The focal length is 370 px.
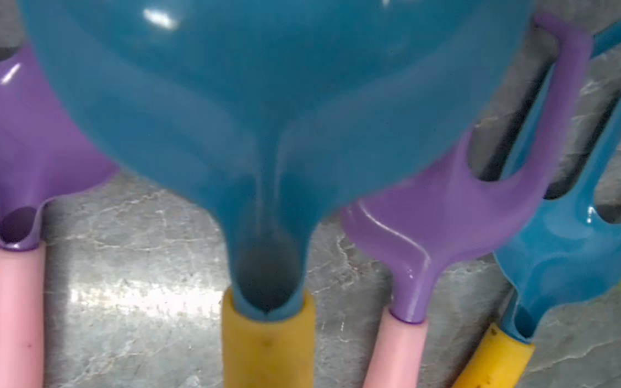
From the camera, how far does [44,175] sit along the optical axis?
0.116 metres

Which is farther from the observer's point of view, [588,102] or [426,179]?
[588,102]

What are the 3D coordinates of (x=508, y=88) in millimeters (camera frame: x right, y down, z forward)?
(71, -35, 152)

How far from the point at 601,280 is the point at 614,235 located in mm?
19

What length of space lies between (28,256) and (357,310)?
130 millimetres

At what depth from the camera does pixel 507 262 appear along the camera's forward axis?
16.3 centimetres

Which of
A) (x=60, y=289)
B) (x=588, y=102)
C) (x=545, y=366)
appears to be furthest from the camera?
(x=545, y=366)

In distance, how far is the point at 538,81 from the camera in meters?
0.154

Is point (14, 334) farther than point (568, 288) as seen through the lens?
No

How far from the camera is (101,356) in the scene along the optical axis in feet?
0.474

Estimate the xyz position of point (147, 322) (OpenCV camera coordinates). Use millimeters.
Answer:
(-69, 51, 145)

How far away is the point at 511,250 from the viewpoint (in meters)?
0.163

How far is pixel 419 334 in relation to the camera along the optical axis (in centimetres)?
14.8

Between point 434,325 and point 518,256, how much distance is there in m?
0.044

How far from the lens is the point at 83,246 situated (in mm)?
132

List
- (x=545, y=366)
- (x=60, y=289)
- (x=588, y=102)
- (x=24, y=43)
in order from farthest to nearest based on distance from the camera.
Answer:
(x=545, y=366)
(x=588, y=102)
(x=60, y=289)
(x=24, y=43)

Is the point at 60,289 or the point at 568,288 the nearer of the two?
the point at 60,289

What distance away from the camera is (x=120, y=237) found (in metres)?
0.134

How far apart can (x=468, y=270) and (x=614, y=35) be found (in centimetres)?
9.4

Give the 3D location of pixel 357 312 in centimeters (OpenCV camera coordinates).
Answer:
(2.0, 5.0, 16.5)

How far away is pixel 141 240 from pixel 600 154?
7.13 inches

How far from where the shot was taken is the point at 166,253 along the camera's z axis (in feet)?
0.458

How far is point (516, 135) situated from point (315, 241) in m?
0.086
